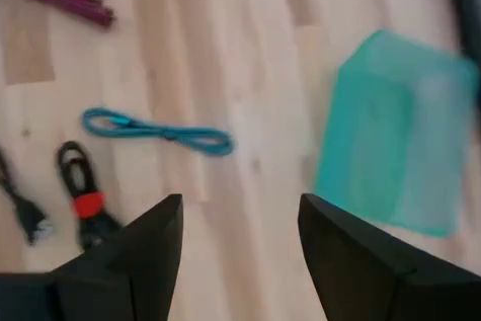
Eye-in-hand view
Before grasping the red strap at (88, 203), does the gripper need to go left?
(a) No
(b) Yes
b
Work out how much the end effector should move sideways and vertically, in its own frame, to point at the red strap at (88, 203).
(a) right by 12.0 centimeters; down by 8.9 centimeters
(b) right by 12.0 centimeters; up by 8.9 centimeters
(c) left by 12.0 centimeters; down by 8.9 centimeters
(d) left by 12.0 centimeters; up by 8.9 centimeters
c
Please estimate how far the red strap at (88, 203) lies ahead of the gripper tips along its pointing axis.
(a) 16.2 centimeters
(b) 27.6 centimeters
a
